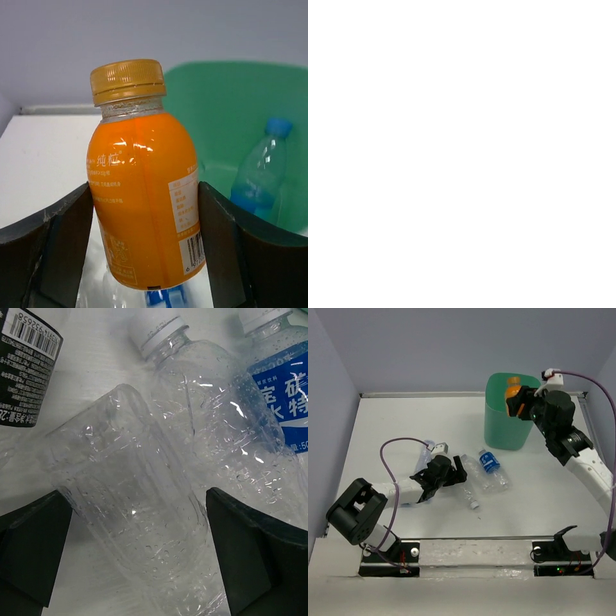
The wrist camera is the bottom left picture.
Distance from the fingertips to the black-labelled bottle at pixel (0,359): 94 millimetres.
